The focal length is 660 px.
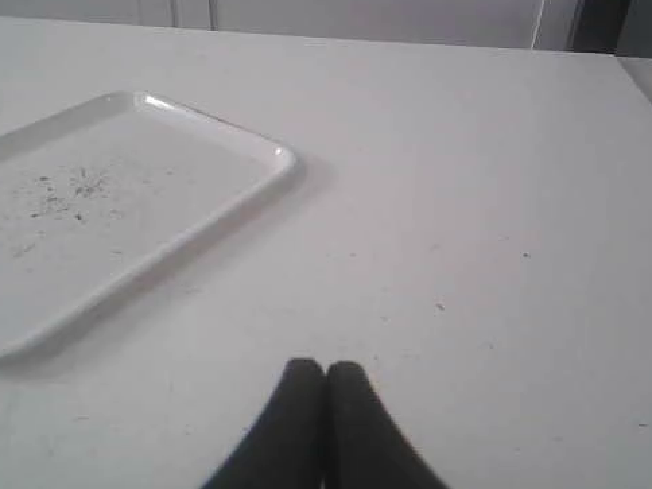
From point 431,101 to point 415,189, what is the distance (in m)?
0.148

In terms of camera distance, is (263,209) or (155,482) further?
(263,209)

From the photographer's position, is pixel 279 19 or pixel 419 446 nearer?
pixel 419 446

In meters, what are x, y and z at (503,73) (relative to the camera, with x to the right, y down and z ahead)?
(0.171, -0.165, 0.642)

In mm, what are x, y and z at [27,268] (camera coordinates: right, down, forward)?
(-169, 14, 378)

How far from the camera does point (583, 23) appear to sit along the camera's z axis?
3.403 feet

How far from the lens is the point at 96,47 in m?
0.647

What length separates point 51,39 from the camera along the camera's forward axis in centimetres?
65.7

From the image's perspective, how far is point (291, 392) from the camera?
0.334ft

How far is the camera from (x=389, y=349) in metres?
0.343

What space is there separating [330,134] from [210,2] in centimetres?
68.5

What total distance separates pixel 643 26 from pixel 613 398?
852 millimetres

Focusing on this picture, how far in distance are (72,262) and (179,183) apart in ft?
0.326

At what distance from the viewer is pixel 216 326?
35.0cm

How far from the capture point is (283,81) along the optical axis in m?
0.603

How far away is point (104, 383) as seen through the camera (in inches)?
12.47

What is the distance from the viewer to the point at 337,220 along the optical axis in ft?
1.422

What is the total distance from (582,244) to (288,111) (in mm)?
260

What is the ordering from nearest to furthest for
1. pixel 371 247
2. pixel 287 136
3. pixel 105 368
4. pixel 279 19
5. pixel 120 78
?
pixel 105 368, pixel 371 247, pixel 287 136, pixel 120 78, pixel 279 19

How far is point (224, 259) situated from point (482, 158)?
22.6 centimetres

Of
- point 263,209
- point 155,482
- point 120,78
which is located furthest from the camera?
point 120,78

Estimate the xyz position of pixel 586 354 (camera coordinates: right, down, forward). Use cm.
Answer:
(13.5, 5.7, 34.8)
